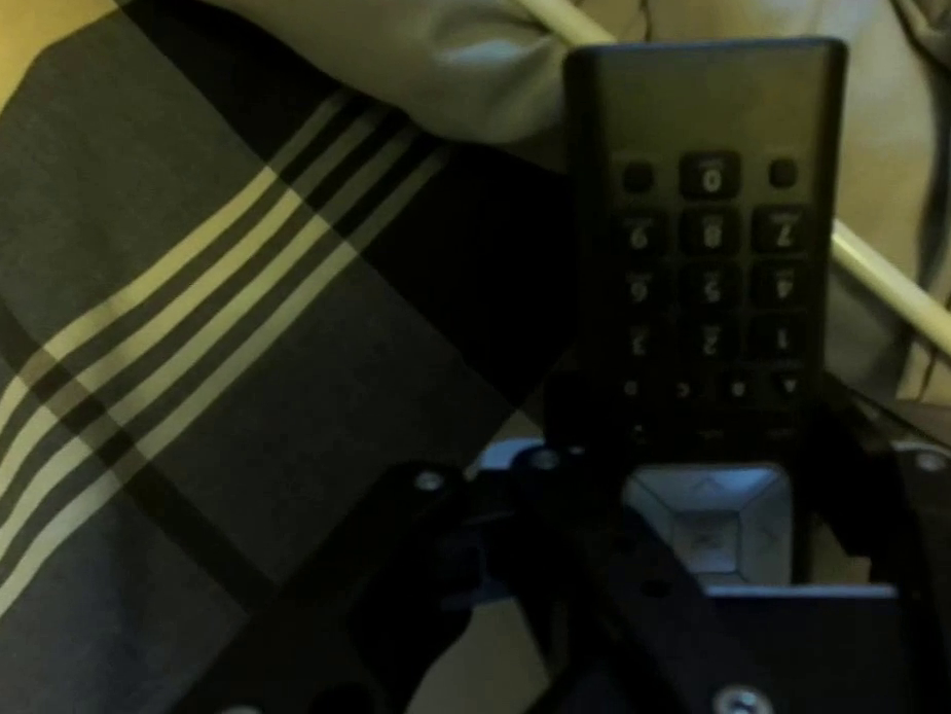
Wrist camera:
Operator: From this vantage point, how far off is the remote? Round it. Reply in plain English.
Robot: 0.13 meters or so.
Operator: What's the minimum gripper opening that fits around the remote? Round it. Reply in plain English.
Robot: It measures about 0.04 meters.
Operator: Length of the remote? Round it. Reply in plain English.
Robot: Around 0.07 meters long.
